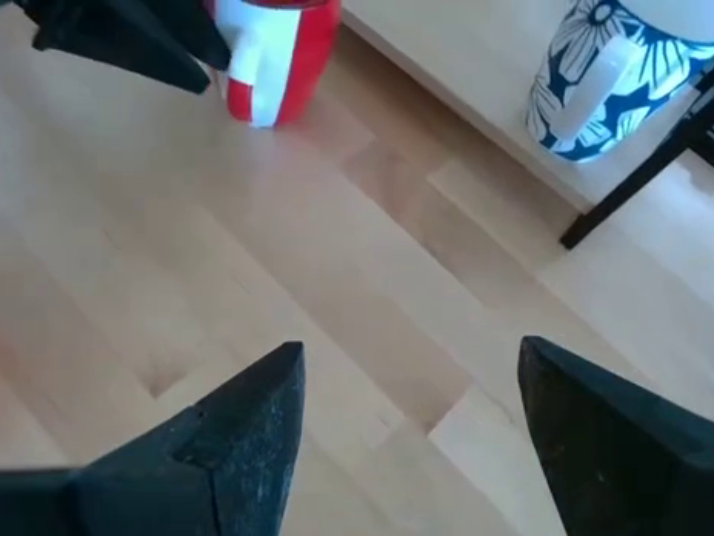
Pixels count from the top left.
If the blue mug @ (633, 45) were moved halfway toward the red mug @ (277, 31), would it then be right of the red mug @ (277, 31) in the camera's view?
yes

From the camera's view, which side of the red mug @ (277, 31) should I push, right or left, to slide it toward the blue mug @ (633, 45)?
left

